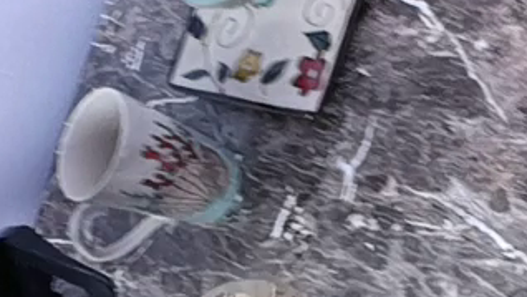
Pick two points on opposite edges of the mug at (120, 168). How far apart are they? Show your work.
True size ≈ 12.5 cm
Endpoints: (62, 190), (204, 138)
Size in the image = √((204 − 62)² + (190 − 138)²) = 151 px
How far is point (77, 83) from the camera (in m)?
0.812
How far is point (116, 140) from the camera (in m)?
0.469
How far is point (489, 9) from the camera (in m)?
0.380
